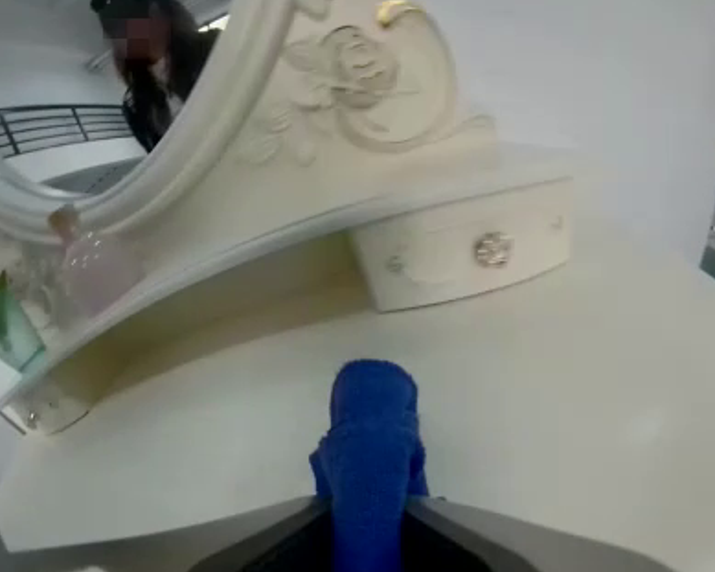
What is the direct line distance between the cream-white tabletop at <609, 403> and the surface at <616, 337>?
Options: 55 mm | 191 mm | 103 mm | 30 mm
55 mm
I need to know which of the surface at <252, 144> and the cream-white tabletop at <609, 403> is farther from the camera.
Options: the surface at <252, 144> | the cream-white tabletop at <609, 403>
the surface at <252, 144>
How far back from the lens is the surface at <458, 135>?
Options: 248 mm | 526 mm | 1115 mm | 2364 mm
248 mm
